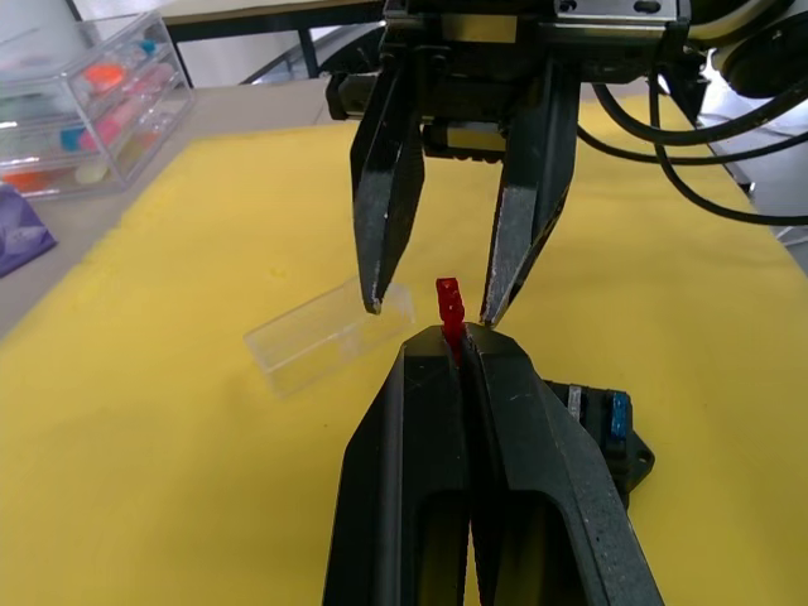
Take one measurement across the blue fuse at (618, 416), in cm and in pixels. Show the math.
True size ≈ 1.9 cm
Opposite edges: (617, 438), (620, 391)
Size in pixels = sqrt((620 - 617)^2 + (438 - 391)^2) = 47 px
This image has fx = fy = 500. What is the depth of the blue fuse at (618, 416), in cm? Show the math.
Depth = focal length * true size / size in pixels = 500 * 1.9 / 47 = 20.2 cm
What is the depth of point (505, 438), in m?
0.063
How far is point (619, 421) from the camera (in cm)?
18.7
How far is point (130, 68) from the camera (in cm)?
54.8
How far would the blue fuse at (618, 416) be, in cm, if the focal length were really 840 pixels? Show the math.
Depth = focal length * true size / size in pixels = 840 * 1.9 / 47 = 34.0 cm
